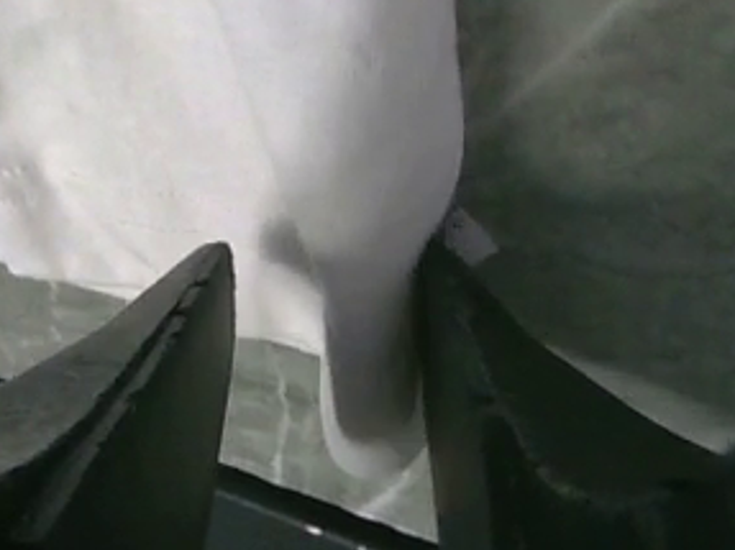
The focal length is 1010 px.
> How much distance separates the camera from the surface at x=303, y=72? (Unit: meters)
0.122 m
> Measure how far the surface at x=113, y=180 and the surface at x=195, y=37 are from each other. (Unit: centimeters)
4.2 cm
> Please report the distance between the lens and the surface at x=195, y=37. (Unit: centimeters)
14.1 cm
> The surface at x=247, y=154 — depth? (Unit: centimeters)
15.0 cm
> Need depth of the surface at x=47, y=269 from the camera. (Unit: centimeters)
20.0 cm
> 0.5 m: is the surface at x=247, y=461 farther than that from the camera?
No
